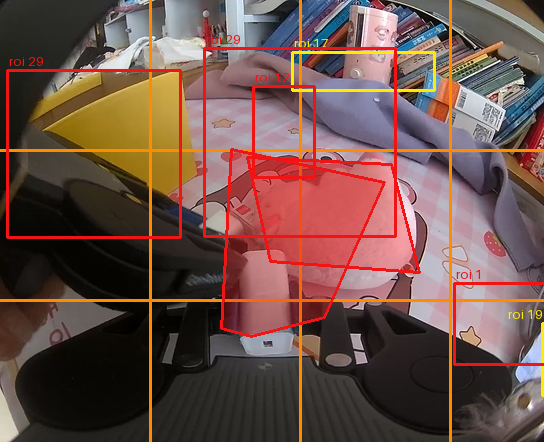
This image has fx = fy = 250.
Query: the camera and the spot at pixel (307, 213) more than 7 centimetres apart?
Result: yep
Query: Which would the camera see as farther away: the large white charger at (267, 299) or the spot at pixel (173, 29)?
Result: the spot at pixel (173, 29)
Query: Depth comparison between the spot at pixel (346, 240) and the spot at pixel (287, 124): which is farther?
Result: the spot at pixel (287, 124)
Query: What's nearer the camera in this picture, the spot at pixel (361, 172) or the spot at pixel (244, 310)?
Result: the spot at pixel (244, 310)
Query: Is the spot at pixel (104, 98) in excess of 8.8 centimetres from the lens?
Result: yep
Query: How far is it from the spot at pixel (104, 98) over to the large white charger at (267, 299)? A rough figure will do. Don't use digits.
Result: eighteen centimetres
